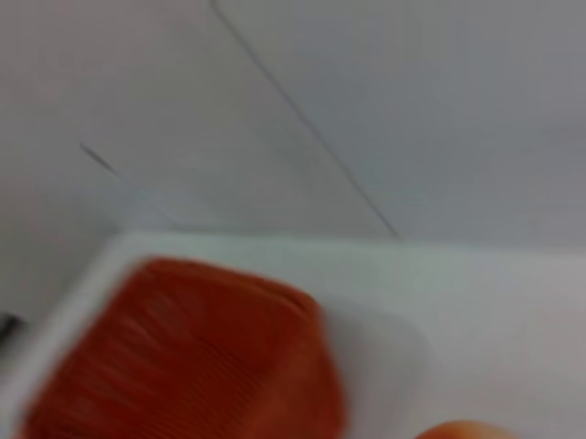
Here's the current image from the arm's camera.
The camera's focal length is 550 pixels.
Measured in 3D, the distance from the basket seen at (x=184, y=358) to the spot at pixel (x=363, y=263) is 19.9 centimetres.
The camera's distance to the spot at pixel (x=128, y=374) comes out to 53.2 centimetres.
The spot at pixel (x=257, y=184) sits 52.6 centimetres from the camera.
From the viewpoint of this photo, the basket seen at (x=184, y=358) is 54.7 centimetres away.
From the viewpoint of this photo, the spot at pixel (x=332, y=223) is 52.6 centimetres away.
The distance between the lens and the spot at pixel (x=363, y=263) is 52.1 centimetres.
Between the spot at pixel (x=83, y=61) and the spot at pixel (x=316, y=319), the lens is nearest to the spot at pixel (x=316, y=319).
